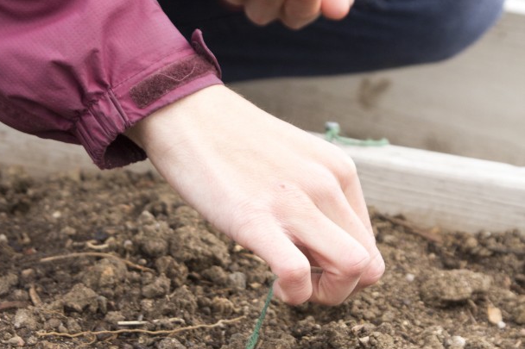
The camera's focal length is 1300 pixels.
How long is the dry twig located at (x=142, y=330) in actual size? Answer: around 11.5 cm
Which object lies further away from the lens, the dry twig located at (x=142, y=330) or the jacket cuff located at (x=142, y=104)? Answer: the dry twig
